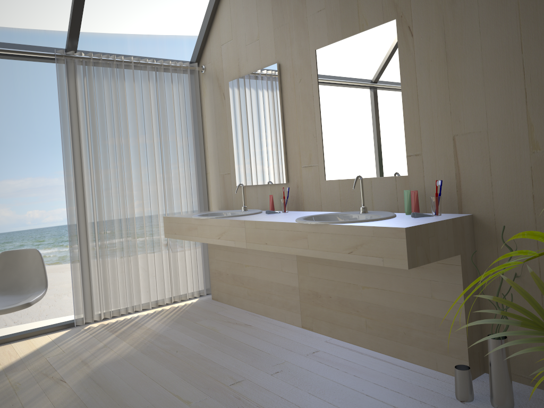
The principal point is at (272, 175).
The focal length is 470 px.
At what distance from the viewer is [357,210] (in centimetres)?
289

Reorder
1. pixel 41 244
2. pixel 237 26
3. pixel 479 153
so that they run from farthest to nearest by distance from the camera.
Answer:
pixel 41 244, pixel 237 26, pixel 479 153

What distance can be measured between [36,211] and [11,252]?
10.5 metres

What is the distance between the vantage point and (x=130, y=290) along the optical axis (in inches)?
148

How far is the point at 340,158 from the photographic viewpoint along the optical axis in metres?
2.98

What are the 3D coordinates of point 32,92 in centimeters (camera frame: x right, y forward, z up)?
(-646, 1268, 225)

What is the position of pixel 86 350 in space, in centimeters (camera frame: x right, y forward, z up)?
(-120, 304, -113)

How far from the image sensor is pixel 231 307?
12.5 ft

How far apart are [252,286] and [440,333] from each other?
5.34ft

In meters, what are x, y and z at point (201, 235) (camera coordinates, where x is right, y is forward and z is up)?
(-0.51, 3.39, -0.43)

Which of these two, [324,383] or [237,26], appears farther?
[237,26]

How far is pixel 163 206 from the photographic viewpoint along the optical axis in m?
3.97

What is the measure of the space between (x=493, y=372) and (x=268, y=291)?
177 centimetres

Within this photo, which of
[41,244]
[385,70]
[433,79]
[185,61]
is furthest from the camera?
[41,244]

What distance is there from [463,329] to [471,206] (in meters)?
0.58

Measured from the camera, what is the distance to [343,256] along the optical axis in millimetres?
2263

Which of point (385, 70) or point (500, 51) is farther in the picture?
point (385, 70)

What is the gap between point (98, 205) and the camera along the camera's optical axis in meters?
3.68

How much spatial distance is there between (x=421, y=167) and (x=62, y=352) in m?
2.51

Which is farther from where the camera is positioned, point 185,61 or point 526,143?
point 185,61

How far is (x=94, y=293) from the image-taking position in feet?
11.9

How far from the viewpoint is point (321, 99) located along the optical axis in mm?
3088

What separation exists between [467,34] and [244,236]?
5.52 feet
